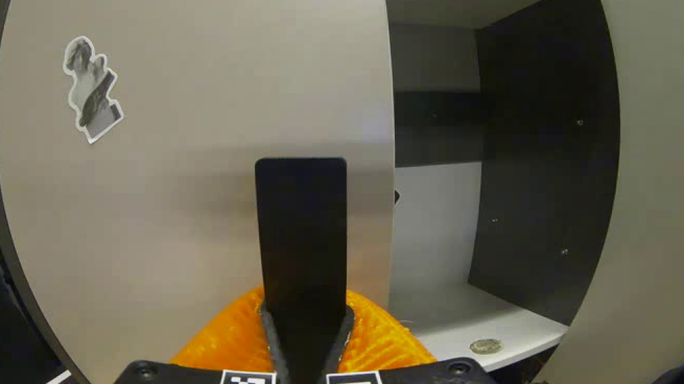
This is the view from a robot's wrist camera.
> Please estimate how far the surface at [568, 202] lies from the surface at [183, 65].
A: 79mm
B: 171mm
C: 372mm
C
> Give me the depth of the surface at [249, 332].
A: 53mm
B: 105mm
B
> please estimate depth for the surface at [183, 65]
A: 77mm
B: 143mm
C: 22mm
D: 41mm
B
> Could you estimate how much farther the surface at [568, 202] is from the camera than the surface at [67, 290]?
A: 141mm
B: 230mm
A
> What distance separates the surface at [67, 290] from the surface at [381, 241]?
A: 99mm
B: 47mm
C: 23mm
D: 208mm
D
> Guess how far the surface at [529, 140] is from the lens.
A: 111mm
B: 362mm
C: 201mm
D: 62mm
B
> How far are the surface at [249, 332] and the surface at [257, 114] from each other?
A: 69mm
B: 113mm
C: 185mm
B
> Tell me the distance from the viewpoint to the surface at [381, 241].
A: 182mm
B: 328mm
A
